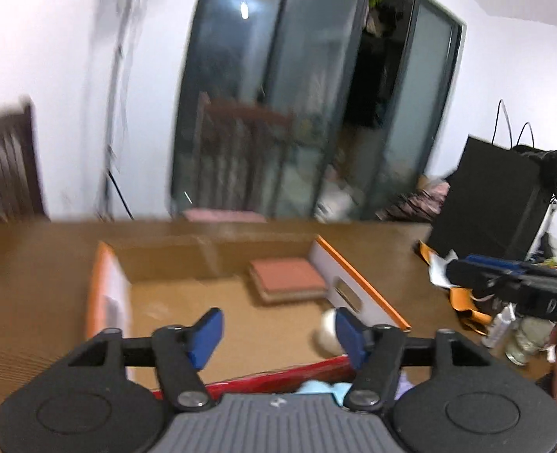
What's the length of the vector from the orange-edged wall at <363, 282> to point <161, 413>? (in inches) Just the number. 14.0
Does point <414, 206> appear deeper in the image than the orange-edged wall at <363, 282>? yes
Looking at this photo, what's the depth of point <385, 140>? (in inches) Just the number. 92.8
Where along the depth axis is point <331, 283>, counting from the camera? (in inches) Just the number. 17.0
